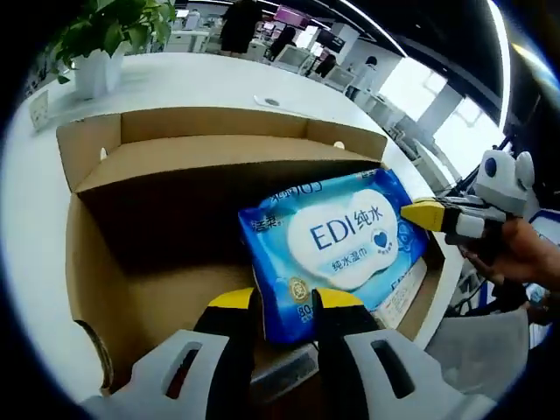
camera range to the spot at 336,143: 267 mm
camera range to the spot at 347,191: 157 mm
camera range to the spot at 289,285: 109 mm
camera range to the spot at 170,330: 97 mm
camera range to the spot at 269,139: 231 mm
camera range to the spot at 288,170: 133 mm
